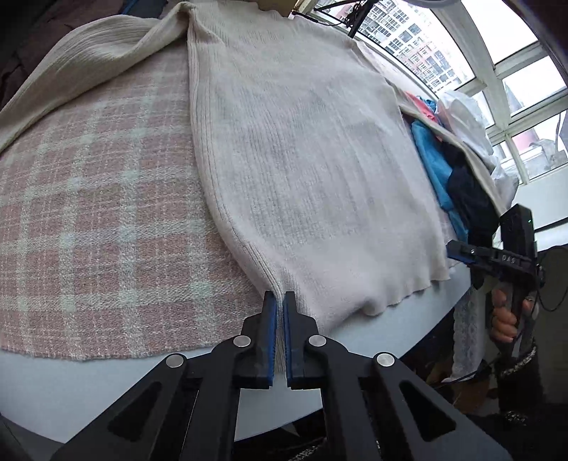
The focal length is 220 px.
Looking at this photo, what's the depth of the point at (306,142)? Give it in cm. Somewhere near 21.9 cm.
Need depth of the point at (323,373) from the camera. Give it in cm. Close to 6.9 cm.
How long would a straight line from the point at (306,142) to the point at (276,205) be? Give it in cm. roughly 8.9 cm
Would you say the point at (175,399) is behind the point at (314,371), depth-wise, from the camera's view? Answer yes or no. No.
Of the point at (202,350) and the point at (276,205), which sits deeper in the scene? That would be the point at (276,205).
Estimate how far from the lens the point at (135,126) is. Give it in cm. That's 14.7 cm.
